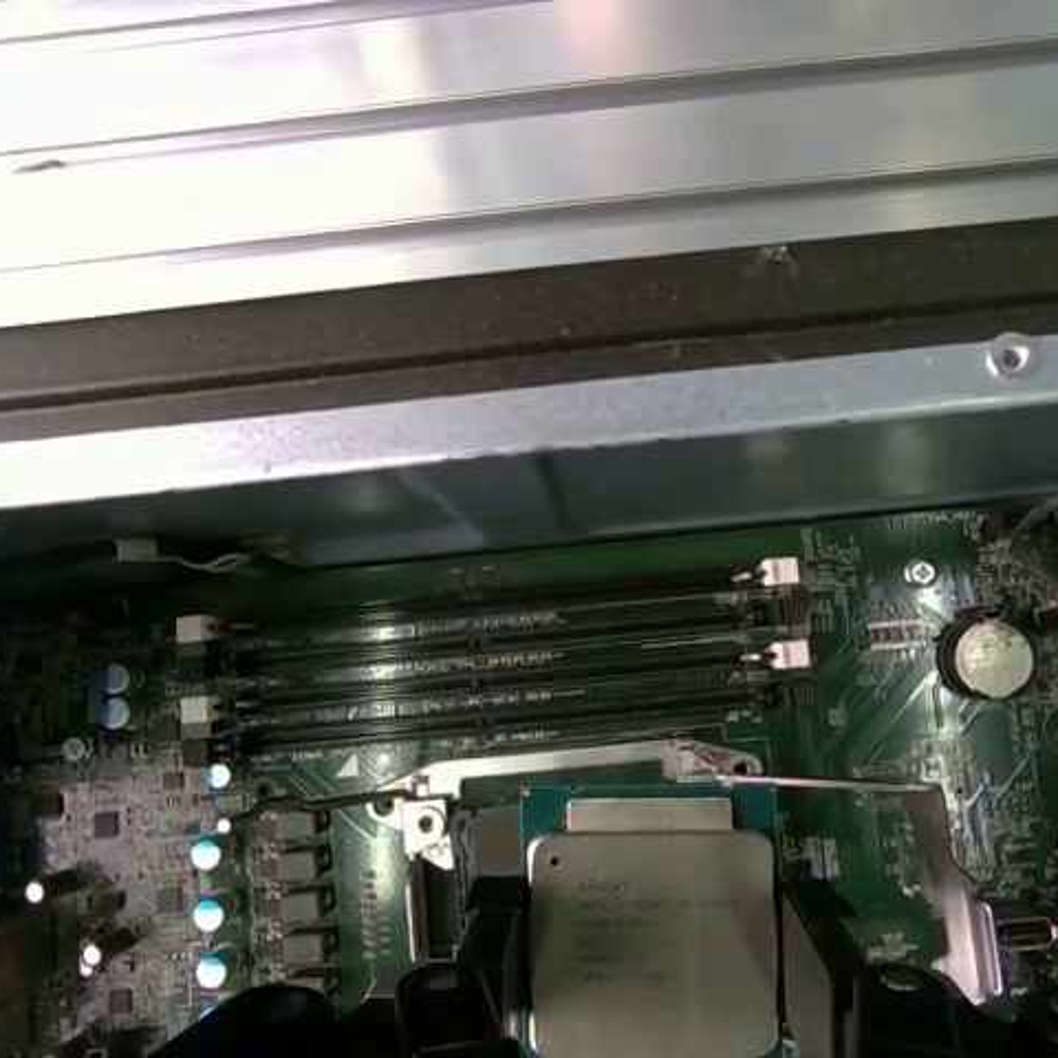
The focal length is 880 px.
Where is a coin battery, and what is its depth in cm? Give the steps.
Location: (986, 653)
Edges: (935, 654), (1034, 654)
Apparent span = 1034 - 935 = 99 px
True span ≈ 2.4 cm
Depth = focal length * true span / apparent span = 880 * 2.4 / 99 = 21.3 cm
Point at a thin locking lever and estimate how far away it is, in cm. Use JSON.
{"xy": [836, 781], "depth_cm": 22.4}
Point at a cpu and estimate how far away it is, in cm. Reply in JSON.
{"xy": [649, 937], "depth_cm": 14.8}
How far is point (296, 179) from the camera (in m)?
0.28
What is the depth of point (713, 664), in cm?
22.7
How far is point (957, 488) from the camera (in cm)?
21.2
